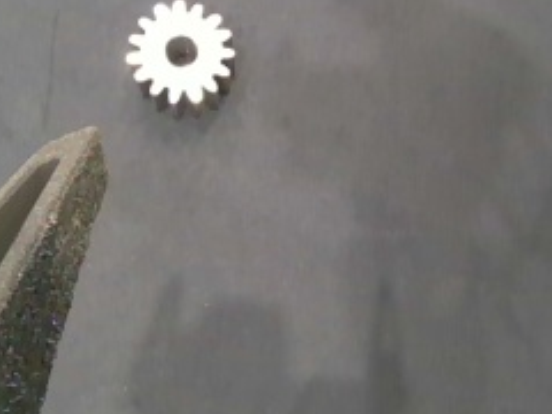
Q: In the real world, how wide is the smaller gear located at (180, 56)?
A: Looks like 0.049 m.
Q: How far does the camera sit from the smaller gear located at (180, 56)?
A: I'd say 0.370 m.
